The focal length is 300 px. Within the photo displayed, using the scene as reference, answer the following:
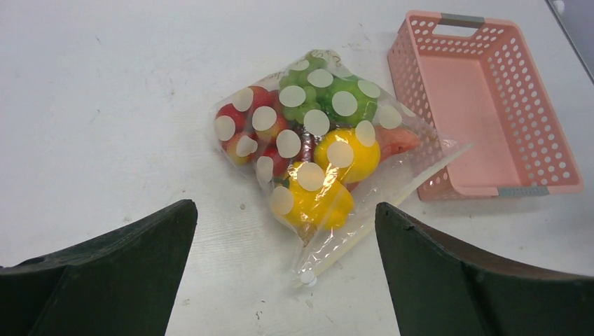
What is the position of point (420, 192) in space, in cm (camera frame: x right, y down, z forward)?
(18.2, 3.1, 43.9)

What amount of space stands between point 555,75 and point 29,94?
2.935ft

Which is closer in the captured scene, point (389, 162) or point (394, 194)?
point (394, 194)

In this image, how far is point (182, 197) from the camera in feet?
1.246

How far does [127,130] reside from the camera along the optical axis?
0.395m

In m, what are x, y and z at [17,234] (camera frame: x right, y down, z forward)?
(-0.307, 0.070, 0.331)

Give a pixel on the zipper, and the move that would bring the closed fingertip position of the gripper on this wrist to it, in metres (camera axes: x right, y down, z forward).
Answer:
[420,180], offset (0.144, -0.007, 0.187)

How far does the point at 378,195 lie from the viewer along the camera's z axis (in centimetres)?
35.2

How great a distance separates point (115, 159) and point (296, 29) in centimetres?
34.9

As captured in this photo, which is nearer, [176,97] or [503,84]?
[176,97]

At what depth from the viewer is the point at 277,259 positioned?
37.7 cm

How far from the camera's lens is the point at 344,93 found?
13.32 inches

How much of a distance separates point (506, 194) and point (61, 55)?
24.26 inches

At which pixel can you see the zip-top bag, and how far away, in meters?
(315,161), 0.318 meters

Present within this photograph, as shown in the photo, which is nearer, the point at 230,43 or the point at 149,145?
the point at 149,145

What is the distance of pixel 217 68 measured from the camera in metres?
0.454

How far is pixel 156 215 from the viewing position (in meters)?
0.119

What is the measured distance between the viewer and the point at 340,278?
38.5 cm

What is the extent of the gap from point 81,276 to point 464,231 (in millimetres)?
479
